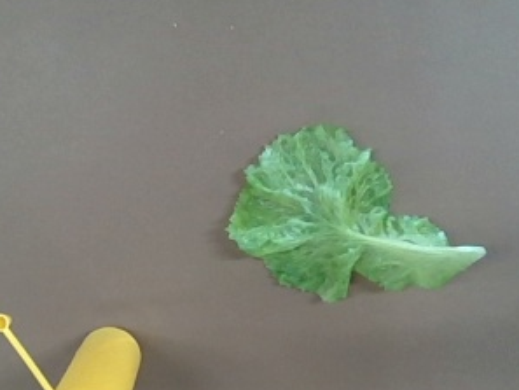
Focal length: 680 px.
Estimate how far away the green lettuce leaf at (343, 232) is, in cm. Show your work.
Real span: about 14.0 cm
Endpoints: (259, 160), (406, 286)
Span in pixels = sqrt((406 - 259)^2 + (286 - 160)^2) = 194 px
Depth = focal length * real span / span in pixels = 680 * 14.0 / 194 = 49.1 cm
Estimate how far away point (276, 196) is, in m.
0.483
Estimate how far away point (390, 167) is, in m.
0.492
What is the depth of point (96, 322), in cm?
52.2
